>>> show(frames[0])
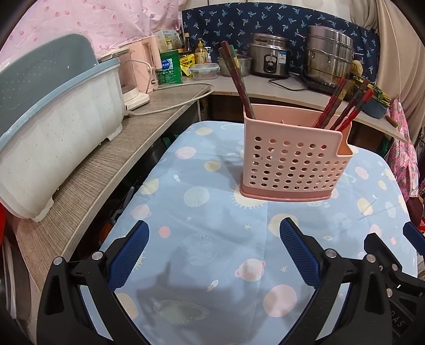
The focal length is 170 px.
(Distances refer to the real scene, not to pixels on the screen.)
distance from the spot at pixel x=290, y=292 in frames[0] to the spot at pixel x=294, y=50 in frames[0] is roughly 1252 mm
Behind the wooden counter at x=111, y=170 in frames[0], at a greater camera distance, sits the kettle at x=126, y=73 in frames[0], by 193 mm.
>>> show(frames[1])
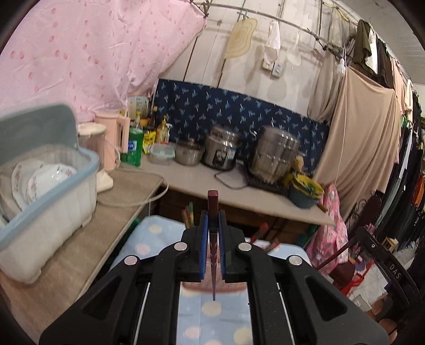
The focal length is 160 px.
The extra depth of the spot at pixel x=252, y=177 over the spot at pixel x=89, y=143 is 566 mm.
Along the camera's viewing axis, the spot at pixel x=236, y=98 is 1104 mm out.
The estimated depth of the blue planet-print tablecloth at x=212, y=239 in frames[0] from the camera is 232 mm.
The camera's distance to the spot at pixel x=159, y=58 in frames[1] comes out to 858 mm.
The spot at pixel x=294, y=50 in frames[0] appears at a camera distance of 779 mm.
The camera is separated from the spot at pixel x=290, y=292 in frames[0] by 159 mm.
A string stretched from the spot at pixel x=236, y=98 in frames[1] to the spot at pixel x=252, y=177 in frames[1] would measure 587 mm.
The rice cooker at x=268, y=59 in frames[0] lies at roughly 671 mm from the camera.
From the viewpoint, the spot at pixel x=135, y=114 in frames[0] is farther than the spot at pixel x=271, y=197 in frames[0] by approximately 149 mm.
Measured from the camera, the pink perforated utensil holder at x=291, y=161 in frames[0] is 213 mm away.
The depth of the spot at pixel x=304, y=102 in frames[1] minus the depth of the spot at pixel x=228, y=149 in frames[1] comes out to 186 mm.
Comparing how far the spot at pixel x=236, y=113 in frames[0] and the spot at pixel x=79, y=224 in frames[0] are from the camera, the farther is the spot at pixel x=236, y=113 in frames[0].
